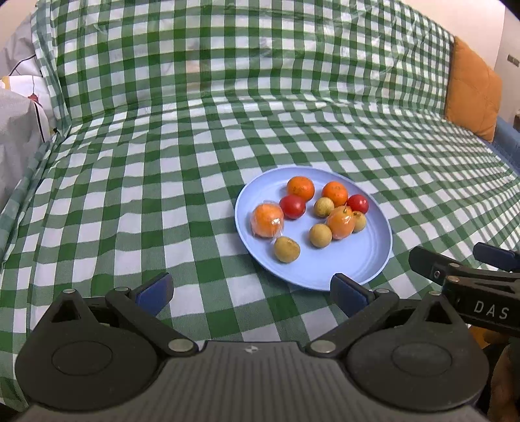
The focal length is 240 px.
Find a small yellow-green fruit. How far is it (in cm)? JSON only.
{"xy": [360, 220], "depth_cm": 28.6}
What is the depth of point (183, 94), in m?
0.523
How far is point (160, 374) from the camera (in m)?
0.046
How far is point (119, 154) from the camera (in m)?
0.372
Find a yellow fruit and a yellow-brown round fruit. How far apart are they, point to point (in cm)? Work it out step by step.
Yellow fruit: at (324, 205), depth: about 29.7 cm
Yellow-brown round fruit: at (286, 248), depth: about 24.7 cm
Offset across the image: about 7.3 cm
Depth offset = 29.7 - 24.7 = 5.0 cm
Total distance = sqrt(offset across the image^2 + depth offset^2) = sqrt(7.3^2 + 5.0^2) = 8.8 cm
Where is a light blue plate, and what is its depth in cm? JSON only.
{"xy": [361, 255], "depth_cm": 27.2}
